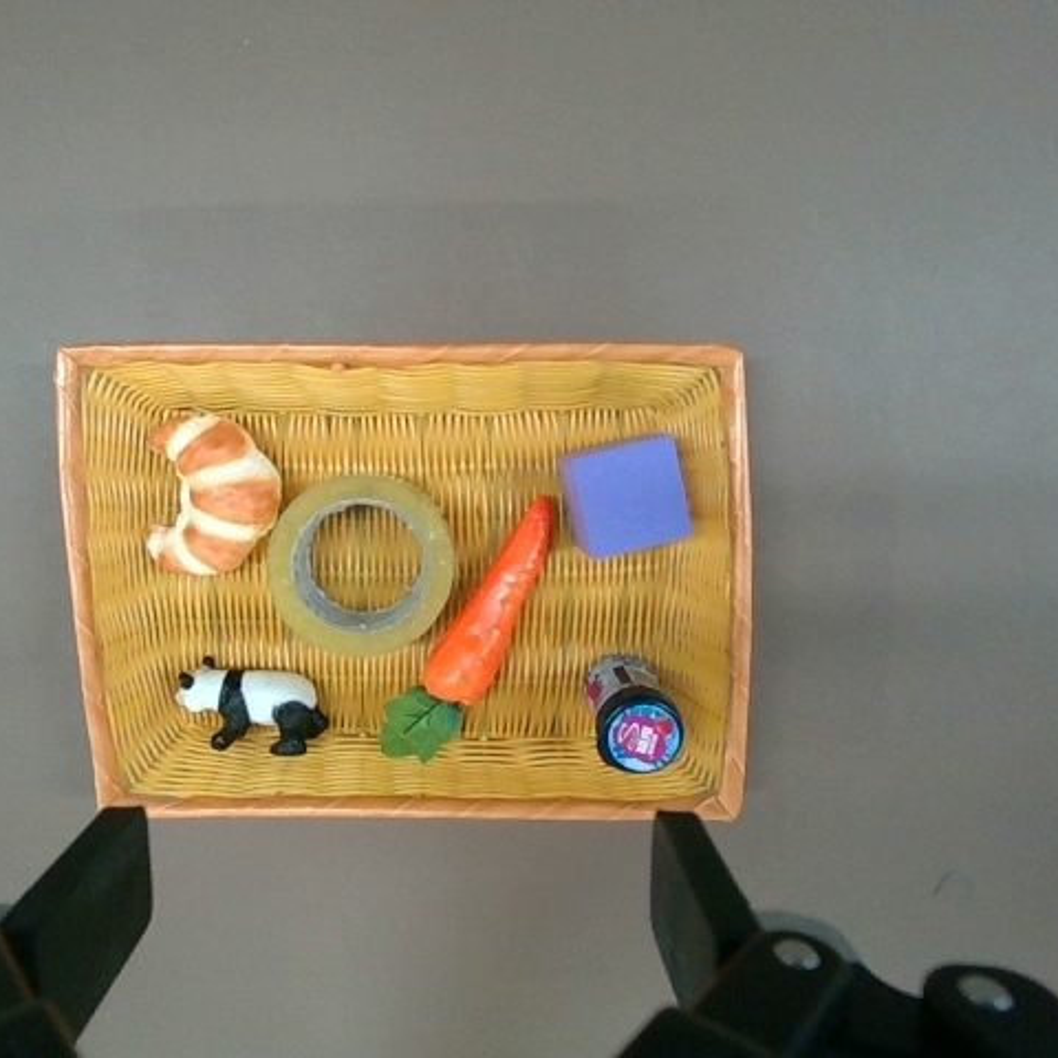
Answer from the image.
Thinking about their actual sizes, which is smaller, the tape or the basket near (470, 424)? tape
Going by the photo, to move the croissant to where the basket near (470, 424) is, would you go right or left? right
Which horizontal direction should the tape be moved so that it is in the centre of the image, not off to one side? right
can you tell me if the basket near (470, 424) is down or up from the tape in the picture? up
